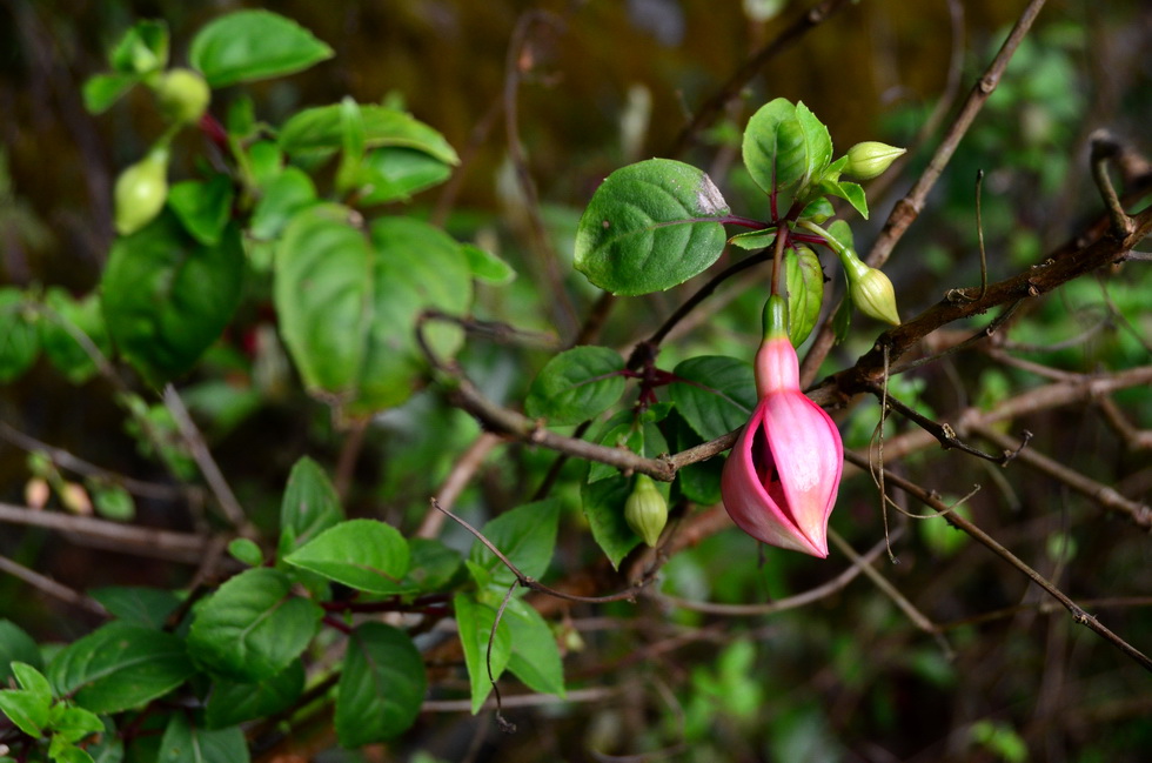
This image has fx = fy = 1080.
Of the green flower bud seen at x=141, y=191 and the large green leaf seen at x=367, y=303, the one in front from the camera's view is the large green leaf.
Seen from the camera, the pink fuchsia flower seen at x=784, y=454 lies at a depth of 22.3 cm.
Relative to the camera, the spot at pixel x=517, y=530 sits at a depth of 29.3 cm.
The distance from the camera to the spot at pixel x=832, y=171 comes out to 23.8 cm.
The pink fuchsia flower seen at x=784, y=454 lies at a distance from the green flower bud seen at x=141, y=191 of about 18.1 cm.
